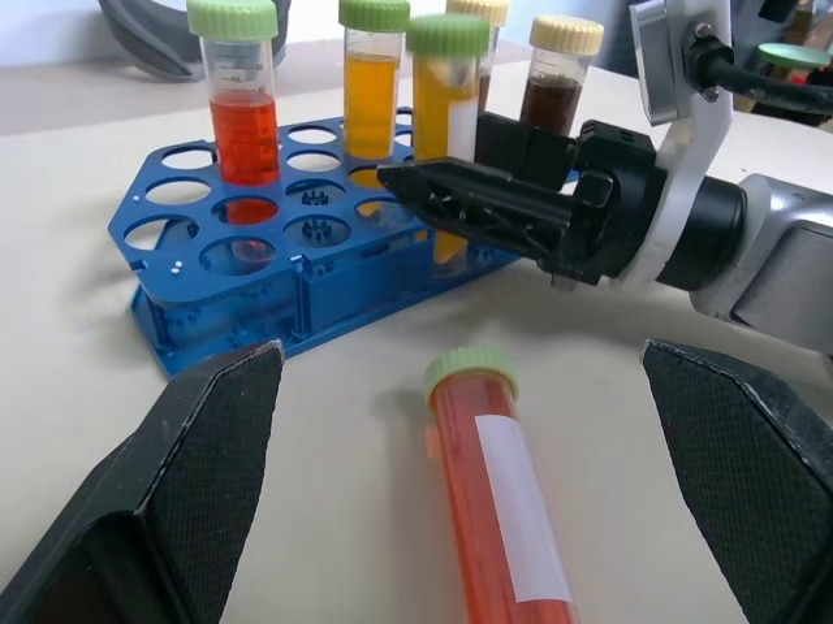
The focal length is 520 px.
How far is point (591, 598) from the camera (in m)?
0.16
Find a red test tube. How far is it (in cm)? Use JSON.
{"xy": [508, 551], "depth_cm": 14.2}
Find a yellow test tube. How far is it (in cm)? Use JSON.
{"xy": [447, 44], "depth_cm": 20.2}
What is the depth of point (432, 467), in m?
0.19
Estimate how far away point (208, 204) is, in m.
0.23
